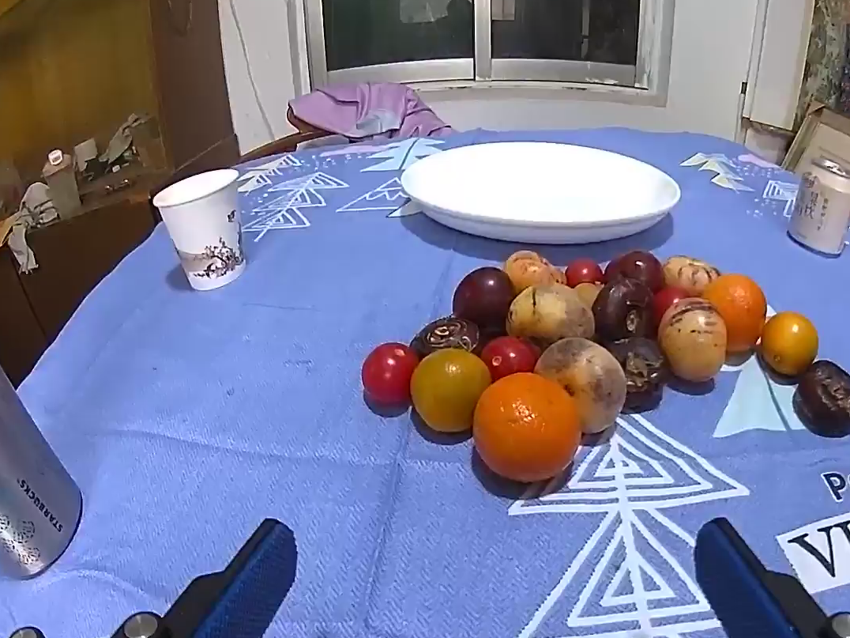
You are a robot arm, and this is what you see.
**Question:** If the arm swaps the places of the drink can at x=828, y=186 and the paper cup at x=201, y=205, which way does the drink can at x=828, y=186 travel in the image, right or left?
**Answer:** left

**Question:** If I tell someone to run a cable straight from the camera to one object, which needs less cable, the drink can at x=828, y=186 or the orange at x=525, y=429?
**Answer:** the orange

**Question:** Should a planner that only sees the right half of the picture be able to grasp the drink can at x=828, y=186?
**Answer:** yes

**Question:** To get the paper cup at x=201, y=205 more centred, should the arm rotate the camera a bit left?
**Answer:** yes

